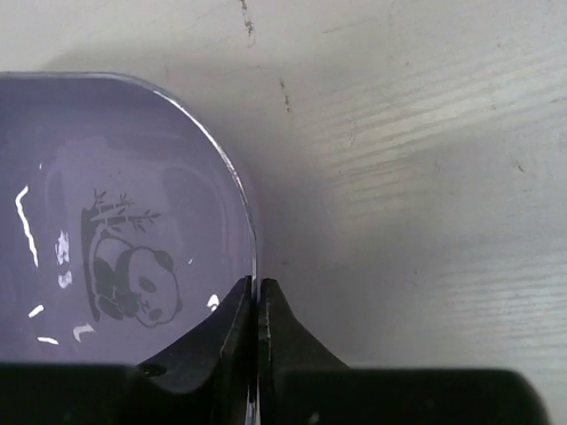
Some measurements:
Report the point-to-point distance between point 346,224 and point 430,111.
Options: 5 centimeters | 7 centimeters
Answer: 5 centimeters
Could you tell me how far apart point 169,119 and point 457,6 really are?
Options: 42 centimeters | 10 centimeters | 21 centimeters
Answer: 10 centimeters
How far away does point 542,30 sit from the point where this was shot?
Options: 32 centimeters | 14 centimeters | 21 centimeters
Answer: 14 centimeters
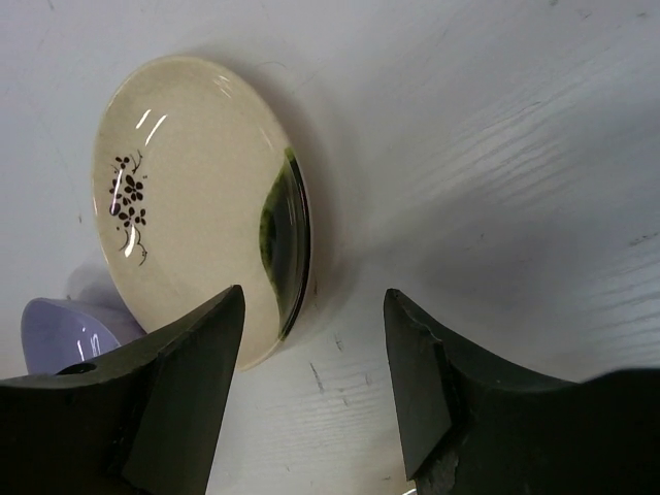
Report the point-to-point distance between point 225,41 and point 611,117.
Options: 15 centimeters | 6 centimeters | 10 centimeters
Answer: 15 centimeters
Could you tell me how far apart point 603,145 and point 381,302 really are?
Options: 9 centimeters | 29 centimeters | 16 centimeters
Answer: 9 centimeters
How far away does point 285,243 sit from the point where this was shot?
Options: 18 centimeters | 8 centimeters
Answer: 18 centimeters
